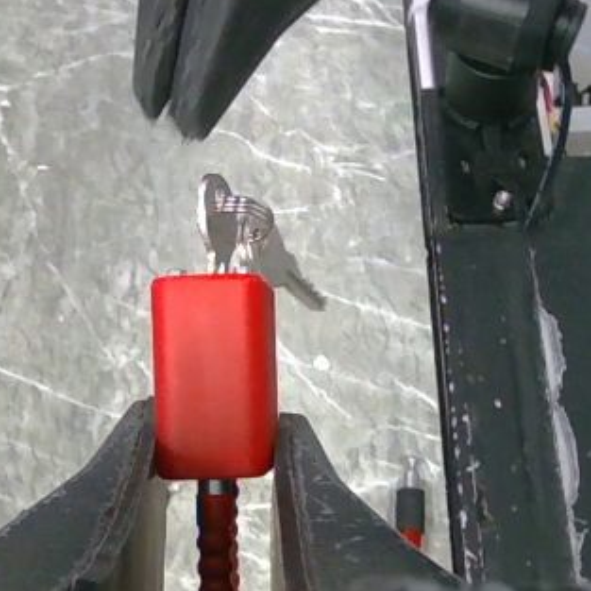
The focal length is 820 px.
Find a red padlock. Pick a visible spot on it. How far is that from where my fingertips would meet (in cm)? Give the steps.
Where the fingertips would meet: pixel (228, 428), depth: about 14.9 cm
Red padlock: pixel (216, 401), depth: about 11.9 cm
Ahead = object depth - fingertip depth = 11.9 - 14.9 = -3.0 cm
Right of the fingertips: about -0.1 cm
Down from the fingertips: about -0.7 cm
Distance = sqrt(ahead^2 + right^2 + down^2) = sqrt((-3.0)^2 + (-0.1)^2 + (-0.7)^2) = 3.1 cm
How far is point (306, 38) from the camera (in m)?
0.64
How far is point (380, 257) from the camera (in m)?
0.56
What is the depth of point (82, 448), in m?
0.52
